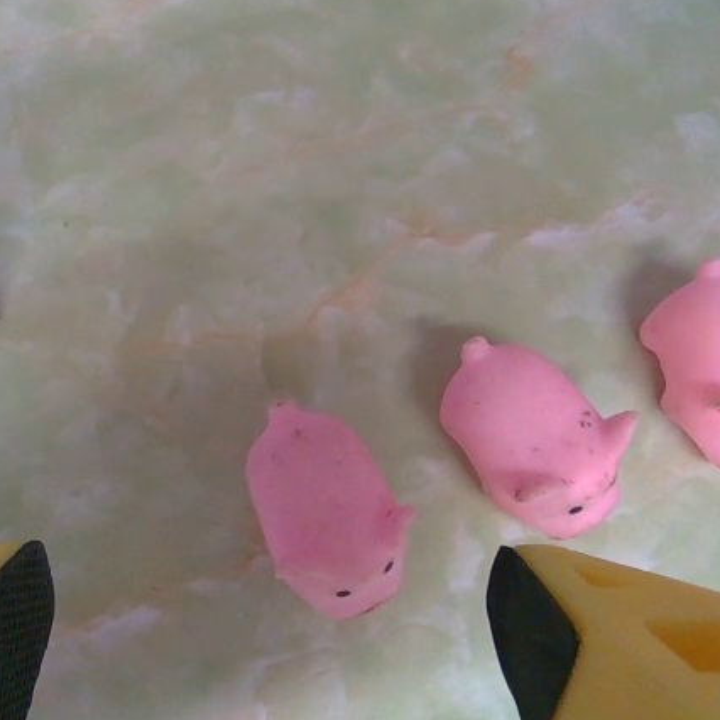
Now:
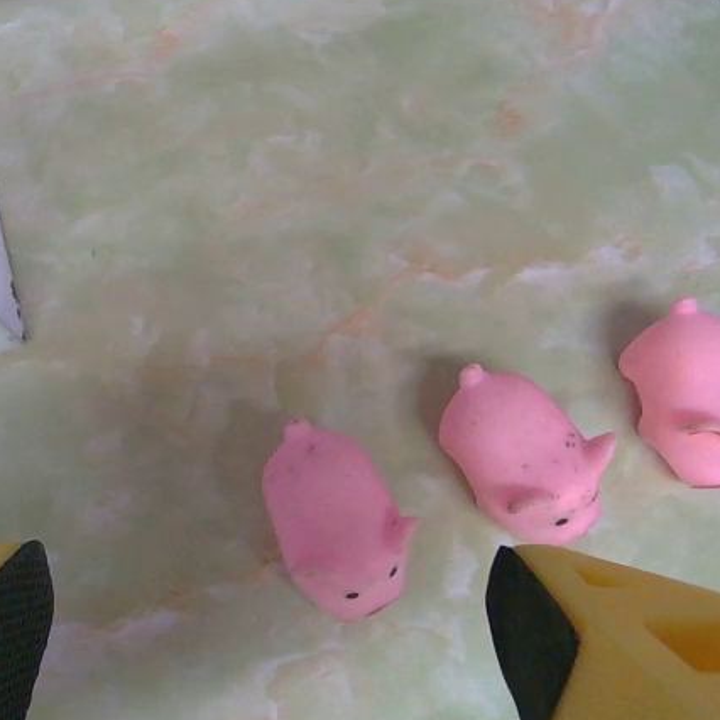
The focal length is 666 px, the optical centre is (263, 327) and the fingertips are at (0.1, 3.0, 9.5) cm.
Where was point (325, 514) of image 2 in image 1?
[312, 505]
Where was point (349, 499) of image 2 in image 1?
[339, 489]
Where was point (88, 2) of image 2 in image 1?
out of view
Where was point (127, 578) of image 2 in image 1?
[104, 573]
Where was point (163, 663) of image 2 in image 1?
[143, 663]
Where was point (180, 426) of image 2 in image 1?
[159, 409]
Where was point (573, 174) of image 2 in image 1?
[589, 126]
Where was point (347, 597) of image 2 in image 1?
[338, 595]
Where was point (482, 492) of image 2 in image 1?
[487, 478]
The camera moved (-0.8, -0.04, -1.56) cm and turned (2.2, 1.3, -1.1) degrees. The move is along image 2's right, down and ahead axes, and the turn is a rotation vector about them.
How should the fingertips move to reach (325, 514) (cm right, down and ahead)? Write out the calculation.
Match in image 1: (312, 505)
Lens distortion: small
Corrected for the turn = (312, 505) rotated by (-2.2, -1.3, 1.1) degrees = (294, 533)
Disparity in x = 294 - 325 = -31 px
Pixels from centre = 294 - 263 = 31 px
Depth = (focal length * move right - pixels from centre * move ahead) / disparity = (666 * (-0.8) - 31 * (-1.56)) / (-31) = (-532.8 - (-48.36)) / (-31) = -484.44 / (-31) = 15.6 cm
Right of the camera = (x - centre x) * depth / focal length = (325 - 263) * 15.6 / 666 = 1.5 cm
Down from the camera = (y - centre y) * depth / focal length = (514 - 327) * 15.6 / 666 = 4.4 cm
Offset = (right, down, depth) - fingertips = (1.5, 4.4, 15.6) - (0.1, 3.0, 9.5) = (1.4, 1.4, 6.1) cm
Between the fingers? no
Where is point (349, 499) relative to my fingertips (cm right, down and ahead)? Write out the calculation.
Match in image 1: (339, 489)
Lens distortion: small
Corrected for the turn = (339, 489) rotated by (-2.2, -1.3, 1.1) degrees = (321, 517)
Disparity in x = 321 - 349 = -28 px
Pixels from centre = 321 - 263 = 58 px
Depth = (focal length * move right - pixels from centre * move ahead) / disparity = (666 * (-0.8) - 58 * (-1.56)) / (-28) = (-532.8 - (-90.48)) / (-28) = -442.32 / (-28) = 15.8 cm
Right of the camera = (x - centre x) * depth / focal length = (349 - 263) * 15.8 / 666 = 2.0 cm
Down from the camera = (y - centre y) * depth / focal length = (499 - 327) * 15.8 / 666 = 4.1 cm
Offset = (right, down, depth) - fingertips = (2.0, 4.1, 15.8) - (0.1, 3.0, 9.5) = (1.9, 1.1, 6.3) cm
Between the fingers? no
